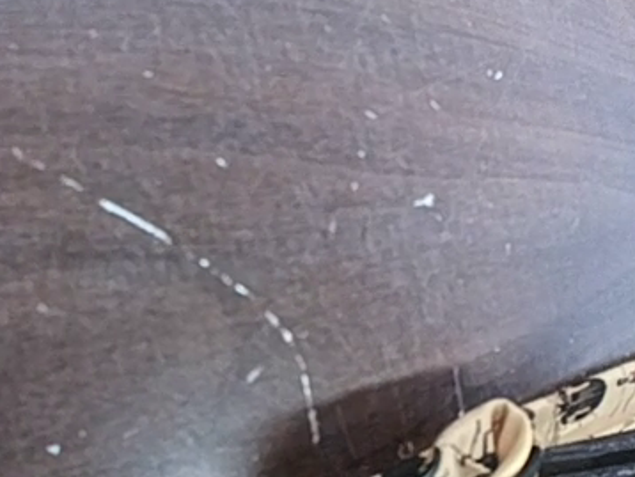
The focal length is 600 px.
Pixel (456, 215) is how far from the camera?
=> Looks like 12.8 cm.
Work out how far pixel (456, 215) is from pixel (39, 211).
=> The distance is about 8.5 cm.
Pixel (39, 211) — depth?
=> 8.1 cm, roughly.
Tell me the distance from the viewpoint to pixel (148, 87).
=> Looks like 9.4 cm.
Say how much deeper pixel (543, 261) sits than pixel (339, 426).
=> 4.1 cm behind.
